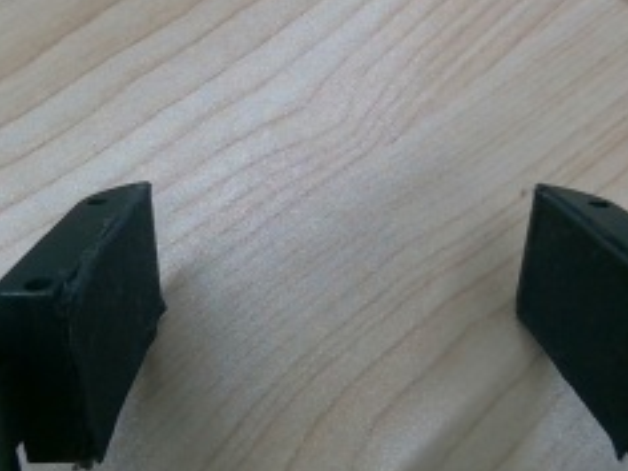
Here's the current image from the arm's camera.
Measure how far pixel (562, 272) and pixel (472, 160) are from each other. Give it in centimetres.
4.1 cm.
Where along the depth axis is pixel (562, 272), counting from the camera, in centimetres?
8.3 cm.
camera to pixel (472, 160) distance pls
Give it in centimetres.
11.9 cm.
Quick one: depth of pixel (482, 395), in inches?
3.8 in.
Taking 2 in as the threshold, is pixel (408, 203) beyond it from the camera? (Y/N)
Y.
